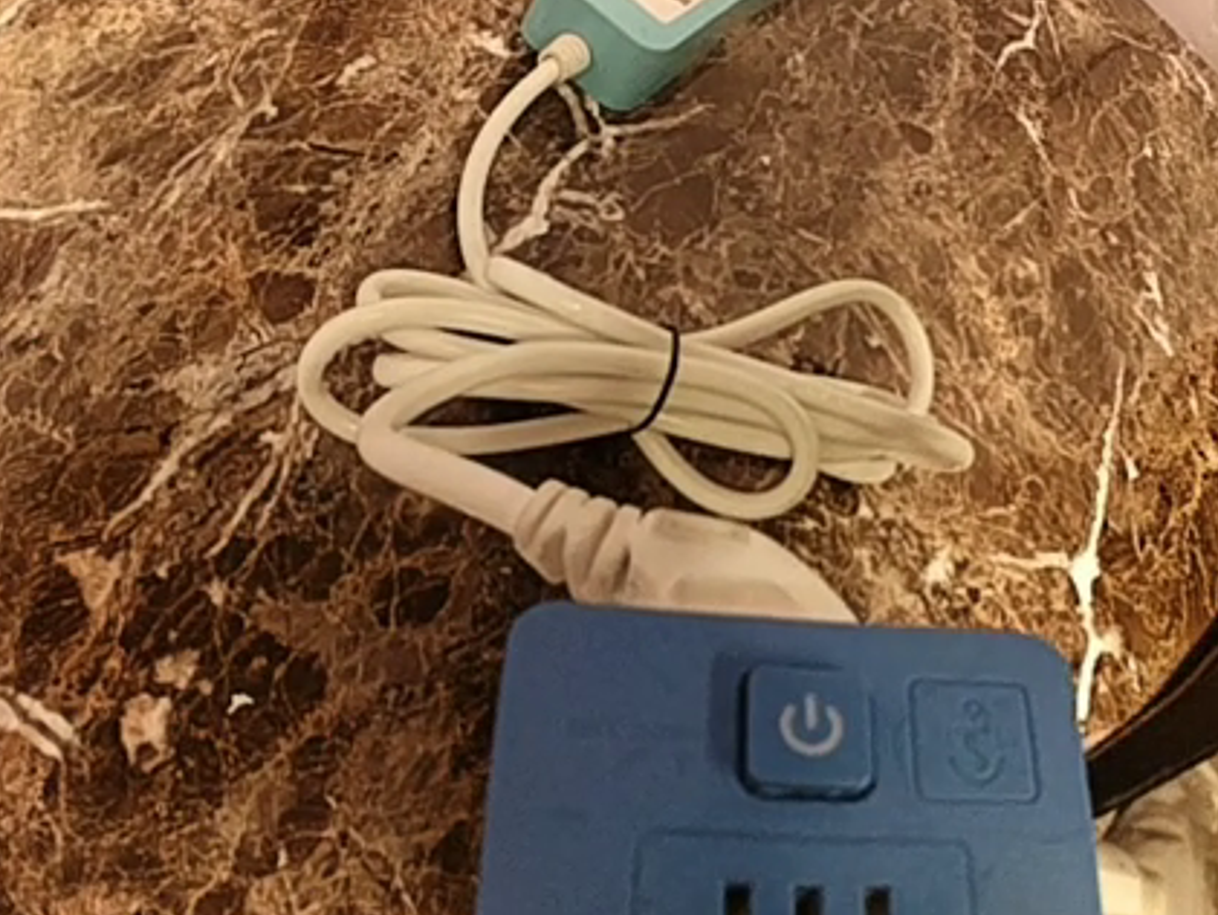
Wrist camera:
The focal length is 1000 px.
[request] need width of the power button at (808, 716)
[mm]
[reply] 12 millimeters
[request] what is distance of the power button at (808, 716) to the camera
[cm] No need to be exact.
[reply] 9 centimeters
